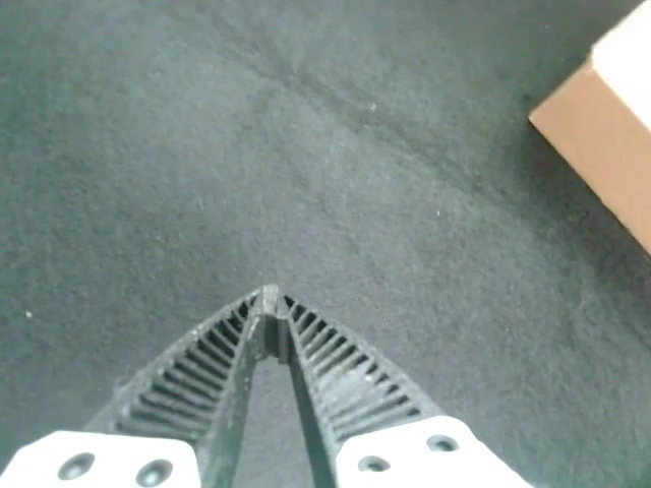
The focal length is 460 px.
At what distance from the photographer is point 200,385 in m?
0.091

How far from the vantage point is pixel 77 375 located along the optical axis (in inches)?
5.70

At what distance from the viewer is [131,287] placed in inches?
6.16

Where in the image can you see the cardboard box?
(610,142)

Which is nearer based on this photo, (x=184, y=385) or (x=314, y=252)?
(x=184, y=385)

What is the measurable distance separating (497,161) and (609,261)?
6.4cm

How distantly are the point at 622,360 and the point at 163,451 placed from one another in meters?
0.183

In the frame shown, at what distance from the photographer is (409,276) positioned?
7.02 inches

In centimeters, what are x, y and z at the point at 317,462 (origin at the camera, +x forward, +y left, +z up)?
(8.6, 0.1, -4.1)

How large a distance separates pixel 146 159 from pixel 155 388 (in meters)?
0.107

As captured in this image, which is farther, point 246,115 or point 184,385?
point 246,115

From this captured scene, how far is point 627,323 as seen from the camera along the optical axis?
191 mm

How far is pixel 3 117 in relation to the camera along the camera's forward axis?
0.165 meters

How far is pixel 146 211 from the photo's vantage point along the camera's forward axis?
0.165m

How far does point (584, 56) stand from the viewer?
0.235 metres

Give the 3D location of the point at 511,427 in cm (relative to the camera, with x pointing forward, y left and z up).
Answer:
(16.7, -6.7, -6.7)

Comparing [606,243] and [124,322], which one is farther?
[606,243]

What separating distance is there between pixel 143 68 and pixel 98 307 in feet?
0.312
